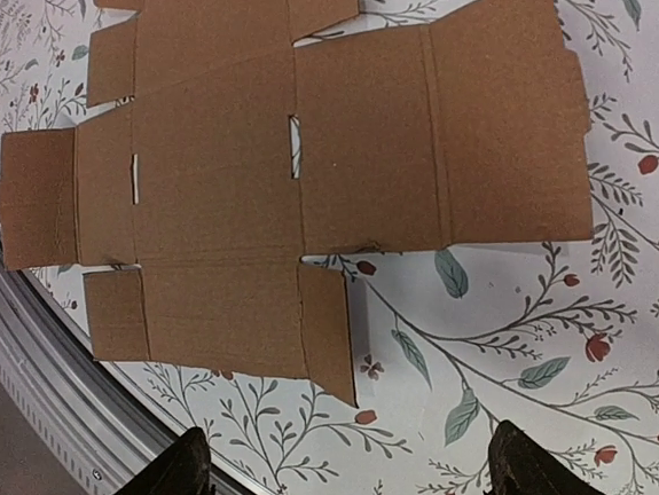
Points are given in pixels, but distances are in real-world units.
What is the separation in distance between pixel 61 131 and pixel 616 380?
355 mm

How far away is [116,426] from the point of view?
0.772 feet

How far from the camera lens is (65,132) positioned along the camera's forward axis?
225 millimetres

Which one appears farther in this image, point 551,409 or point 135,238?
point 135,238

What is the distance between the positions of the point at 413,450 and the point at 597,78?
186 mm

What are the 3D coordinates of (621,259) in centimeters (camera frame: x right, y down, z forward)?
(11.9, 0.5, 12.8)

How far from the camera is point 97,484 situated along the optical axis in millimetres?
253

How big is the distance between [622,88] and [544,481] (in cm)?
15.3

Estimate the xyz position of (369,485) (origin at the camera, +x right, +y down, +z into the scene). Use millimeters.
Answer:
(19, 120, 172)

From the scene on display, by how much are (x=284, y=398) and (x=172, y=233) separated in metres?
0.104

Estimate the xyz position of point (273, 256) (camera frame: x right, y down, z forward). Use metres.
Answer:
(-0.026, 0.004, 0.179)

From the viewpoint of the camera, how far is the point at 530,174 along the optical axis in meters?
0.118

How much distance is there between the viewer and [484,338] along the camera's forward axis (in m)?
0.150

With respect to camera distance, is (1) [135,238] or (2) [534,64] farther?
(1) [135,238]

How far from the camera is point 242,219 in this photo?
184 mm

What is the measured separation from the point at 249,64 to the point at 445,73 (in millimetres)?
96

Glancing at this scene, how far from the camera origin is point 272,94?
17.6 centimetres

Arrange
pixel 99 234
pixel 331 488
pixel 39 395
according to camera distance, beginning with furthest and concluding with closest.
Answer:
pixel 39 395, pixel 99 234, pixel 331 488

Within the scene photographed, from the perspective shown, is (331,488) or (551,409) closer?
(551,409)

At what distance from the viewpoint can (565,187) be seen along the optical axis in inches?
4.25

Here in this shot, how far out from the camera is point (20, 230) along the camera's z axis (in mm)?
209

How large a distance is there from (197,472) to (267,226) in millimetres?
120

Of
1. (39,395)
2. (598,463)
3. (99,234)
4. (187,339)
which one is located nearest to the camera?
(598,463)
